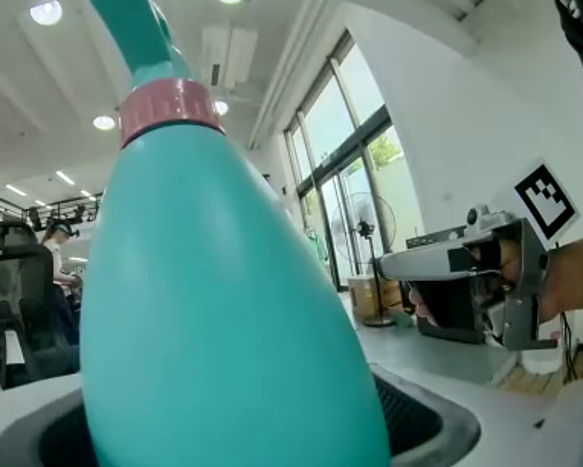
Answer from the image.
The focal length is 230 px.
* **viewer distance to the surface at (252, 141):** 263 in.
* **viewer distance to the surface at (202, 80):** 181 in.
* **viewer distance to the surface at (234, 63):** 167 in.
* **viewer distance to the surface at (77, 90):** 134 in.
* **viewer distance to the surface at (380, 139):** 141 in.
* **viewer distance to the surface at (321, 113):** 195 in.
